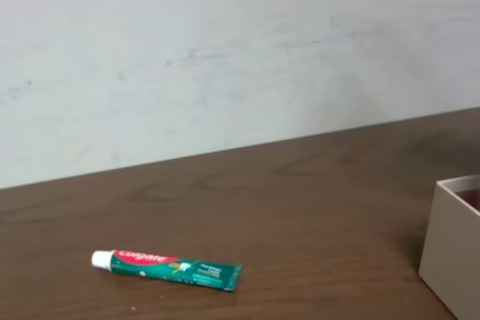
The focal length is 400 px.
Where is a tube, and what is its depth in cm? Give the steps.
Pixel: (197, 272)
Edge pixels: (91, 260), (238, 278)
Apparent size = sqrt((238 - 91)^2 + (278 - 260)^2) = 148 px
Actual size: about 14.8 cm
Distance from the camera = focal length * actual size / apparent size = 400 * 14.8 / 148 = 40.0 cm
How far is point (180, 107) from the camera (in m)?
0.59
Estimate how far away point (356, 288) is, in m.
0.34
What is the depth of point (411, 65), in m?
0.60
